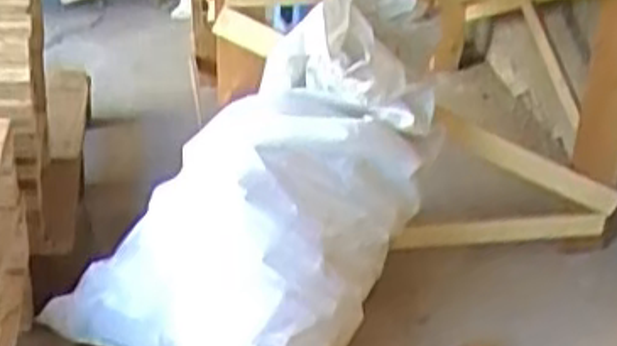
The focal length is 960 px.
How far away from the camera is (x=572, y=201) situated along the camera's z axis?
6.812ft

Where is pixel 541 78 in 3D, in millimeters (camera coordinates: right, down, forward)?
(680, -276, 2846)

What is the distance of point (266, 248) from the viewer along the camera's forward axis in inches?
59.05

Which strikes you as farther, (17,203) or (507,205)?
(507,205)

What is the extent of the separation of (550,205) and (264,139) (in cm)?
69.5

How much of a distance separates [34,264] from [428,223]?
78.9 centimetres

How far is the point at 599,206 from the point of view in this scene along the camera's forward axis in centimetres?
210.4

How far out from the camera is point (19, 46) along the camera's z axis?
1.511 metres

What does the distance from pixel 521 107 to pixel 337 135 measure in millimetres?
1351

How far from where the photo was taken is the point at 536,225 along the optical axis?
2066mm

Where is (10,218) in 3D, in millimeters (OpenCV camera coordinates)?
(-514, 79, 1637)

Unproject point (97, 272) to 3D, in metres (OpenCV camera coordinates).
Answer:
(-0.363, 0.171, 1.631)

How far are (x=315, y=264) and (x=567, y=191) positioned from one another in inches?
30.63

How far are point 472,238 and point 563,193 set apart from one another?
0.219m

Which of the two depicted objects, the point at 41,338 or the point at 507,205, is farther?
the point at 507,205

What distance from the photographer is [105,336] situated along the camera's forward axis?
158.2cm

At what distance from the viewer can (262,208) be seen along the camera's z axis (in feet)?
5.160

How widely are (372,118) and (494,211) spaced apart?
39.4 cm

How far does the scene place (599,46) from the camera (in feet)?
6.061

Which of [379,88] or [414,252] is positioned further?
[414,252]

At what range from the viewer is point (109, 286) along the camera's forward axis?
155.9 cm
